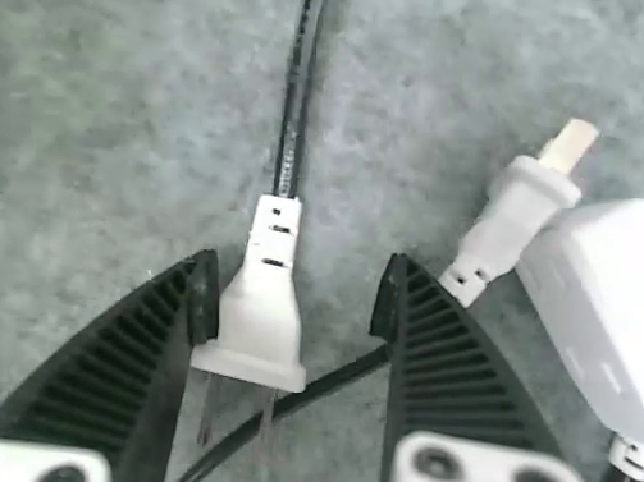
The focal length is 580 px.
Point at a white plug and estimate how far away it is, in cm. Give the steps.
Location: (255, 349)
Edges: (245, 380), (292, 199)
Size in pixels = √((292 − 245)² + (380 − 199)²) = 187 px
True size ≈ 4.2 cm
Depth = focal length × true size / size in pixels = 580 × 4.2 / 187 = 13.0 cm
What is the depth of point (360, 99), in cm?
14.2
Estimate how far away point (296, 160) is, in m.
0.137
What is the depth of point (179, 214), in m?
0.137
